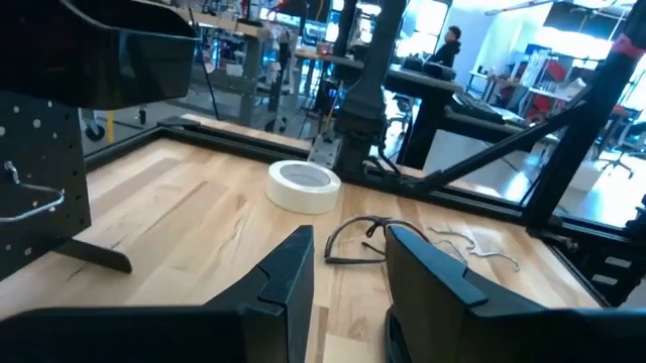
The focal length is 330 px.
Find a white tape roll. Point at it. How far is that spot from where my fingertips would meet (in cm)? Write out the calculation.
Where the fingertips would meet: pixel (356, 242), depth ~ 11.0 cm
White tape roll: pixel (304, 186), depth ~ 51.5 cm
Ahead = object depth - fingertip depth = 51.5 - 11.0 = 40.5 cm
Right of the fingertips ~ -4.4 cm
Down from the fingertips ~ -1.7 cm
Straight-line distance = sqrt(ahead**2 + right**2 + down**2) = sqrt(40.5**2 + (-4.4)**2 + (-1.7)**2) = 40.8 cm
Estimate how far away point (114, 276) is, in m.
0.301
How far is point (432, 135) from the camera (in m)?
1.087
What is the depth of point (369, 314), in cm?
33.1
